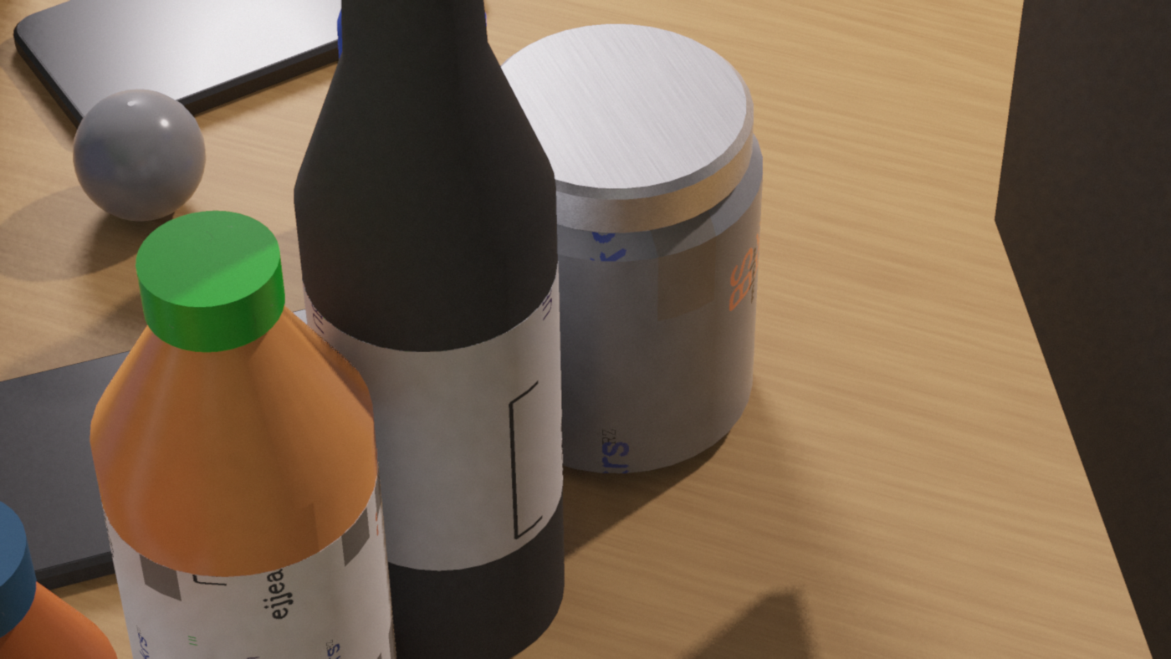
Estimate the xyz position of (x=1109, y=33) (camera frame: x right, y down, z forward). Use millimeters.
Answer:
(112, -63, 558)

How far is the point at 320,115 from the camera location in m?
0.580

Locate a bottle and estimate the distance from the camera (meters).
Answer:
(239, 464), 0.553 meters

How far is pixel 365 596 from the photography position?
59.7 centimetres

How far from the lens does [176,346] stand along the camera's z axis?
1.783ft

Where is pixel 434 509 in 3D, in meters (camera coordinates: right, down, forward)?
(-0.036, 0.043, 0.627)

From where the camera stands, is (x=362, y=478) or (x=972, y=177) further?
(x=972, y=177)

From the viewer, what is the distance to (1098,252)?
0.581 m

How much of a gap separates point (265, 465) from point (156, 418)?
2.5 cm

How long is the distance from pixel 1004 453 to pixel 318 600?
22.8cm

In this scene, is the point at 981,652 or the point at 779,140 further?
the point at 779,140

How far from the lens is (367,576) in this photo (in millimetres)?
594

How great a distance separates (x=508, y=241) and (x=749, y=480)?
0.164m

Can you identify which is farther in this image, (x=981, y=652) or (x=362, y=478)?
(x=981, y=652)

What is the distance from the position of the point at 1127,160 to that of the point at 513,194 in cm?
13.3

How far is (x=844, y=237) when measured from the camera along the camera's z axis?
789 mm

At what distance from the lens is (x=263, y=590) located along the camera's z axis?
57.1 centimetres

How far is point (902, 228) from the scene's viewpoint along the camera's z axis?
79.2cm
